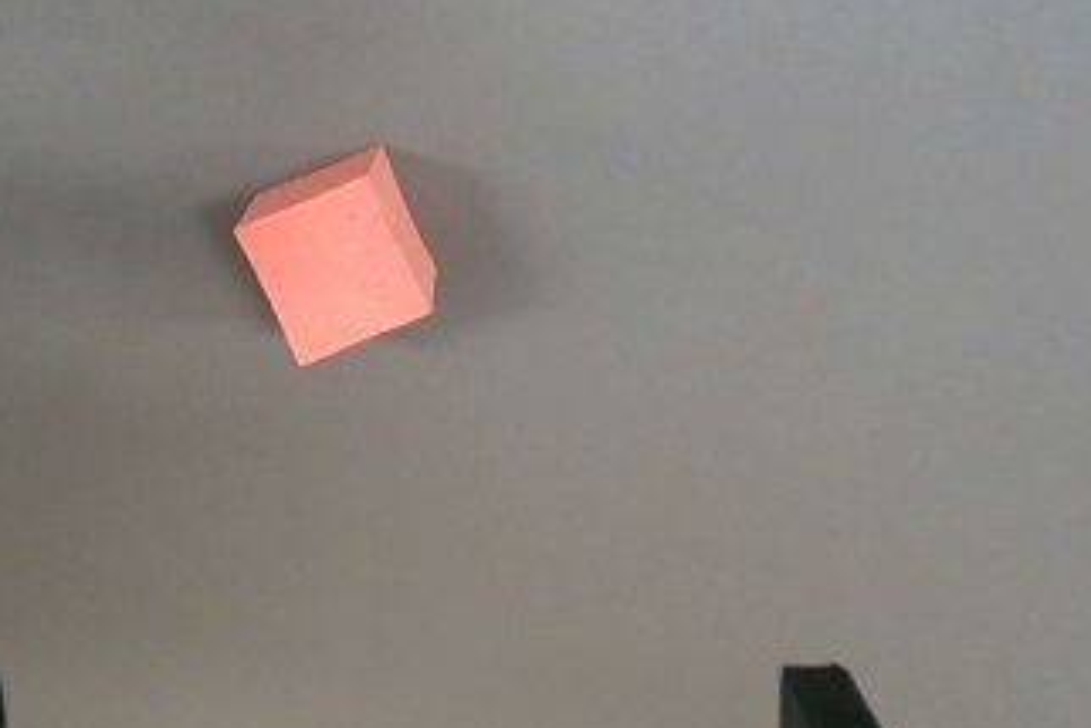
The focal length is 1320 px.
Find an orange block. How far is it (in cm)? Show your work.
Pixel: (333, 248)
Edge pixels: (266, 288), (412, 224)
Apparent size = sqrt((412 - 266)^2 + (288 - 224)^2) = 159 px
Real size: about 6.3 cm
Distance = focal length * real size / apparent size = 1320 * 6.3 / 159 = 52.3 cm
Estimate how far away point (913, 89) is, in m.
0.551
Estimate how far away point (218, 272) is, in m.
0.581
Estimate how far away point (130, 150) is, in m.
0.569
